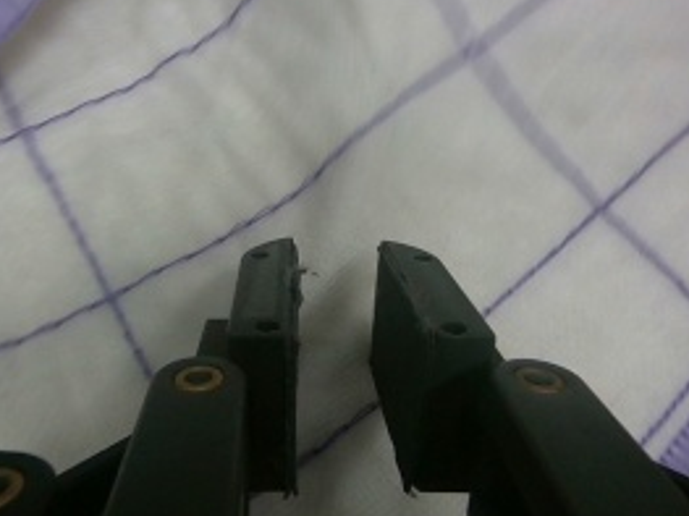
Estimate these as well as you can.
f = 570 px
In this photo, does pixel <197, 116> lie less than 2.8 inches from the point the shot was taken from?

Nope.

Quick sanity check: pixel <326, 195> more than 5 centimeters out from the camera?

Yep.

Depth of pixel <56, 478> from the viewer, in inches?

About 2.2 inches.

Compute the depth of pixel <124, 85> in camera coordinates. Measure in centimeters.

About 13.1 centimeters.

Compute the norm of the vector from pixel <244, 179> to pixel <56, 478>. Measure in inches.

Somewhere around 3.2 inches.

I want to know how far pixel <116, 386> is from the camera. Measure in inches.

About 4.0 inches from the camera.

